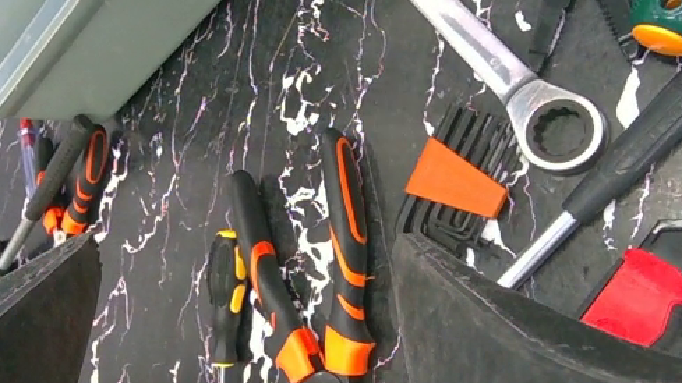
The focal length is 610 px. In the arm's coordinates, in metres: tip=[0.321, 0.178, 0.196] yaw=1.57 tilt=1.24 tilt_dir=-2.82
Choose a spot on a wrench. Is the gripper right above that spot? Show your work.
Wrench: pixel (540, 105)
Going straight down, the gripper lands at: (515, 274)
Gap right in the image ≈ 0.025 m
Gap up in the image ≈ 0.074 m
Image right, in the arm's axes = (cos(yaw), sin(yaw)) = (cos(1.57), sin(1.57)) = (0.001, 1.000)
Image up, in the arm's axes = (-sin(yaw), cos(yaw)) = (-1.000, 0.001)
Move = gap right × image right + gap up × image up = 0.025 × (0.001, 1.000) + 0.074 × (-1.000, 0.001) = (-0.074, 0.025) m
New position = tip + move = (0.321, 0.178) + (-0.074, 0.025) = (0.247, 0.203) m
Length of the move = √((-0.074)² + 0.025²) = 0.078 m
Lined up (within 0.02 m)? 0.078 ≥ 0.02, so no
